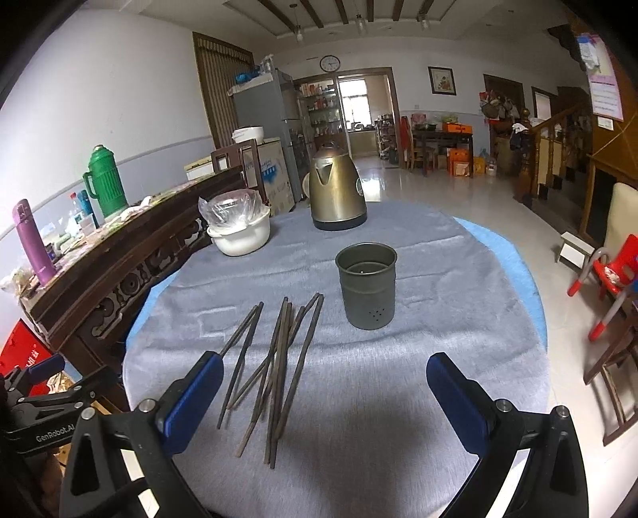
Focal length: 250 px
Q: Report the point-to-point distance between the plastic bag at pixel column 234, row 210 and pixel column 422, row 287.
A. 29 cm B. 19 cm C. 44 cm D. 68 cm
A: C.
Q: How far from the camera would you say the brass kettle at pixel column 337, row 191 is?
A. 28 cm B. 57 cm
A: B.
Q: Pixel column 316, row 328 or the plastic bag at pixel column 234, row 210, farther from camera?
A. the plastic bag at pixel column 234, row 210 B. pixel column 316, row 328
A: A.
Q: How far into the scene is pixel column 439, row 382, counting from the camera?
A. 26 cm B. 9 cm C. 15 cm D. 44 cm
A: B.
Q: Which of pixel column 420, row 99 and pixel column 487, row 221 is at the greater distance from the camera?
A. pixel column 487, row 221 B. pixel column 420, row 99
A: B.
